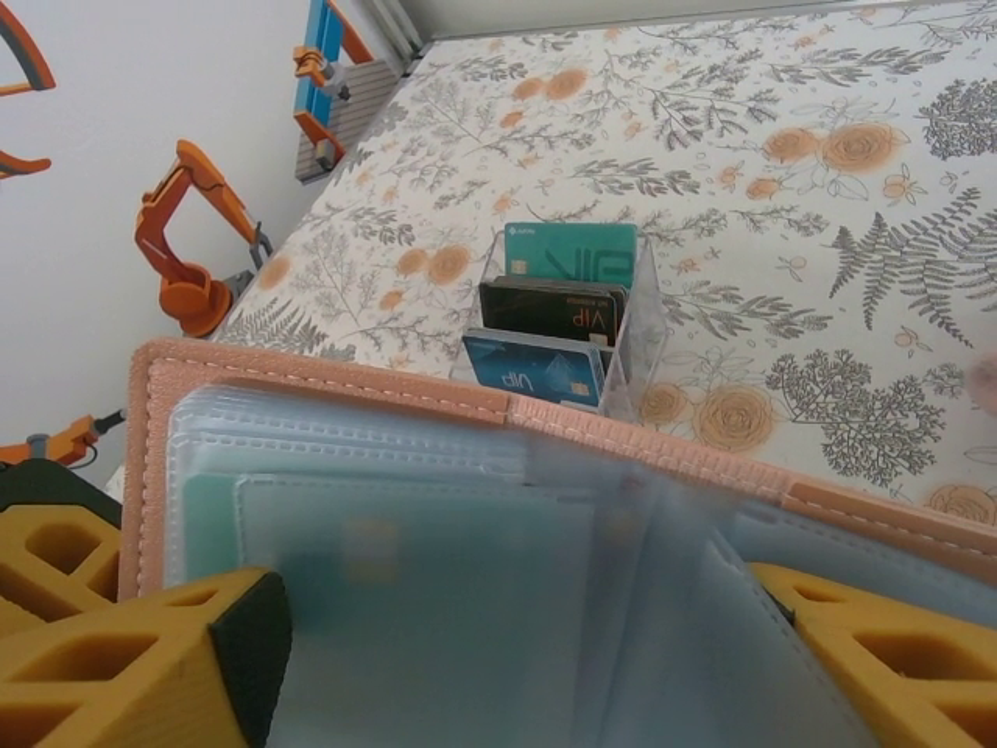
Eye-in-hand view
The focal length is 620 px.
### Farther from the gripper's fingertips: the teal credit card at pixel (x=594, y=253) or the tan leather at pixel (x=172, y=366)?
teal credit card

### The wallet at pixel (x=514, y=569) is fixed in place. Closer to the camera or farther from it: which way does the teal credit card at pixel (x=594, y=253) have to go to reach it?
closer

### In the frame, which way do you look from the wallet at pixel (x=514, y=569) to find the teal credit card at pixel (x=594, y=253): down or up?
up

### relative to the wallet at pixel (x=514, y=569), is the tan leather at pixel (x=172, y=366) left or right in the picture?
left

